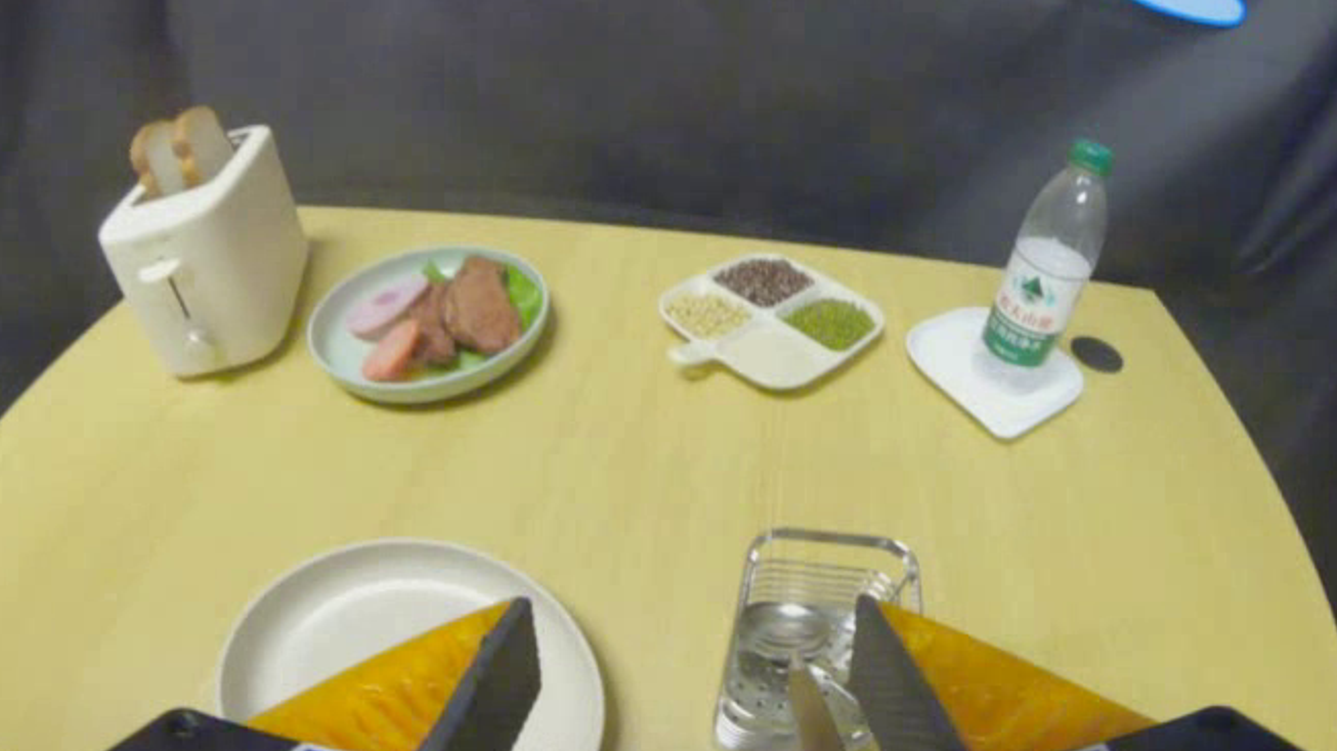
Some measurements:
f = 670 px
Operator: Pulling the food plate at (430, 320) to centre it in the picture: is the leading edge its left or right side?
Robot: Right
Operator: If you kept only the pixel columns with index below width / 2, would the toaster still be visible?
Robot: Yes
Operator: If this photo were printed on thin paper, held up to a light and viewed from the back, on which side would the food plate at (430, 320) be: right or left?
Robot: Right
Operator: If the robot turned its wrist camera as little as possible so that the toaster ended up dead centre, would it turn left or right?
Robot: Left
